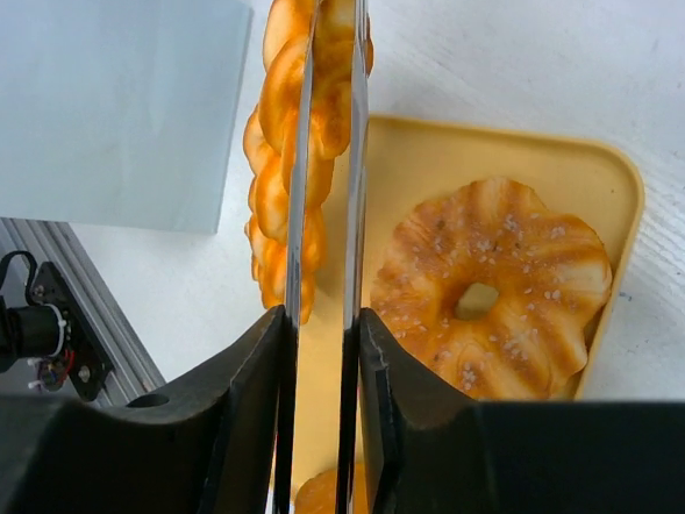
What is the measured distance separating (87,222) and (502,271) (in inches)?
11.42

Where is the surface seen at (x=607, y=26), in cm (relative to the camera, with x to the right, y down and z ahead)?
(15.3, -13.3, 26.2)

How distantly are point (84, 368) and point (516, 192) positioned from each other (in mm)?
531

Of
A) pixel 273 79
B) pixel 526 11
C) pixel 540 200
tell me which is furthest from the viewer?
pixel 526 11

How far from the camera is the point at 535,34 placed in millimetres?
283

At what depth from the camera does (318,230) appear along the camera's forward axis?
0.737 ft

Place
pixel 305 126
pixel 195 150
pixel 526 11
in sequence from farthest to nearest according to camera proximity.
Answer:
1. pixel 195 150
2. pixel 526 11
3. pixel 305 126

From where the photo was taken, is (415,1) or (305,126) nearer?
(305,126)

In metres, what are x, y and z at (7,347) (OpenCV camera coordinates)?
(-0.365, 0.098, 0.488)

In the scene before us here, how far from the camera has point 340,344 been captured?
0.350m

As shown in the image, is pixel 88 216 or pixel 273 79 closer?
pixel 273 79

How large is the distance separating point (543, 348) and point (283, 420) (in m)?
0.165

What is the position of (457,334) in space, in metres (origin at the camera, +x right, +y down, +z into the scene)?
(0.068, 0.046, 0.269)

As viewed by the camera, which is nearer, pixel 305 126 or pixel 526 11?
pixel 305 126

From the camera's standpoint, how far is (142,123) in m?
0.346

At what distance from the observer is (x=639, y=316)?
248mm

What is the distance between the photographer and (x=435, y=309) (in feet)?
0.920

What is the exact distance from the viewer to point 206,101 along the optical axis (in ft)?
1.288

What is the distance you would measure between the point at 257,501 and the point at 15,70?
30.0cm

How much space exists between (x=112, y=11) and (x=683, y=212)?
37.2cm

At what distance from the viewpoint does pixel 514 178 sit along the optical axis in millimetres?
281

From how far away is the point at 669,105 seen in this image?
244 mm

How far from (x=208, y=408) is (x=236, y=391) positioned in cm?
1.6
